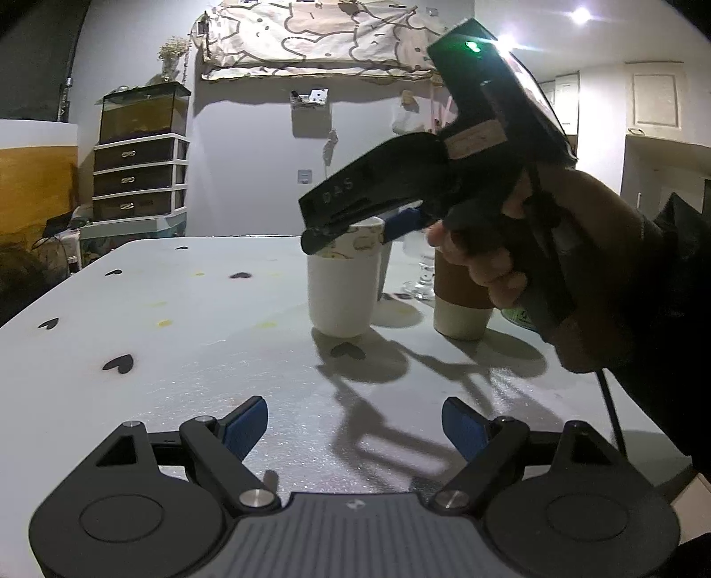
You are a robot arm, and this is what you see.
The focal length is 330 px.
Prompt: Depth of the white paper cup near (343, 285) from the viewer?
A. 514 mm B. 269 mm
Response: B. 269 mm

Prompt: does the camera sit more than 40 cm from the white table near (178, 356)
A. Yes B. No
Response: B. No

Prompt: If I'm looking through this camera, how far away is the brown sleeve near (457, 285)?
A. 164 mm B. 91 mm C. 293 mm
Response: C. 293 mm

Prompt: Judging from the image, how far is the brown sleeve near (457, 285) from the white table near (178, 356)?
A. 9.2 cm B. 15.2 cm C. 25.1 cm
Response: C. 25.1 cm

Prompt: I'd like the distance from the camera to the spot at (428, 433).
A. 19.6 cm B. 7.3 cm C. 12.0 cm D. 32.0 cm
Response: A. 19.6 cm

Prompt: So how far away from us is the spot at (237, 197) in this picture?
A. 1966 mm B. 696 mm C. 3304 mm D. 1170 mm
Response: D. 1170 mm

